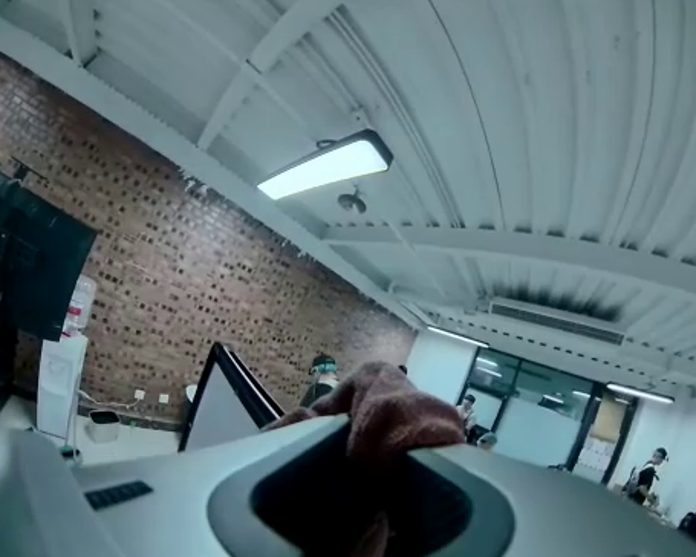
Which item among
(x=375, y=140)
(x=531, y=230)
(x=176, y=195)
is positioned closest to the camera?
(x=375, y=140)

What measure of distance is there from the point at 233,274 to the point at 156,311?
2.613 ft

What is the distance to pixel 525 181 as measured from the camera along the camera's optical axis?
1.026 metres

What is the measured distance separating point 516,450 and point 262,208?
5562 millimetres

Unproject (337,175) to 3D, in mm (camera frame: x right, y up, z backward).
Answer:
(-57, 522, -1135)

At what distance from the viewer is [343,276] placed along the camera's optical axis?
320.1 centimetres

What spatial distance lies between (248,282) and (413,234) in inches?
66.91

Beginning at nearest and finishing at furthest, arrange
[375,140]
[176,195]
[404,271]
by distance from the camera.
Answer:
1. [375,140]
2. [176,195]
3. [404,271]

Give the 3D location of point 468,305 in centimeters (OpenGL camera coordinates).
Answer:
(146.8, -30.2, -257.8)

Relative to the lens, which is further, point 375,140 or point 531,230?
point 531,230

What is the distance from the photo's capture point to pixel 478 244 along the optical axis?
1567mm

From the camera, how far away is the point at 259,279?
240.4cm

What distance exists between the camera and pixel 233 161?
201.6cm

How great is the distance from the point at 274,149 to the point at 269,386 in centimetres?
256.7

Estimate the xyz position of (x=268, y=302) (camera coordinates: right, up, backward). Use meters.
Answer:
(-0.888, -0.252, -2.510)

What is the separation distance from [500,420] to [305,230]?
15.601 ft

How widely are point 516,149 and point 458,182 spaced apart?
17.15 inches

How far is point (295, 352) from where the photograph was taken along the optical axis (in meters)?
2.842

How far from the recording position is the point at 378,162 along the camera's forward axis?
3.014 feet

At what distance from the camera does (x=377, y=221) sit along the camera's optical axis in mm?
2262

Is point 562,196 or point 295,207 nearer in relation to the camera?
point 562,196

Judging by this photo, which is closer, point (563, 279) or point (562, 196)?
point (562, 196)

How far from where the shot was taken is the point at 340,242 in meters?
2.655
